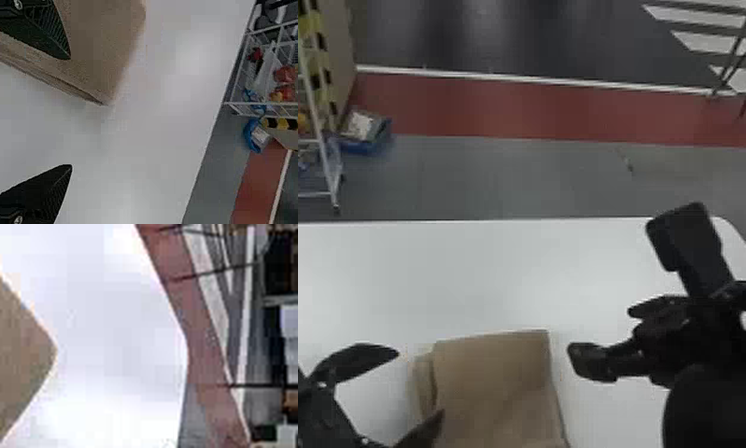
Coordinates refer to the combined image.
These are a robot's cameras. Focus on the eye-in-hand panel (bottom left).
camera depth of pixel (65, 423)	46.3 cm.
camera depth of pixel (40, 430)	42.1 cm.
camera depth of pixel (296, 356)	823.9 cm.
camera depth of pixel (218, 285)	518.4 cm.
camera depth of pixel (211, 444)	479.0 cm.
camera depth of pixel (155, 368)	71.3 cm.
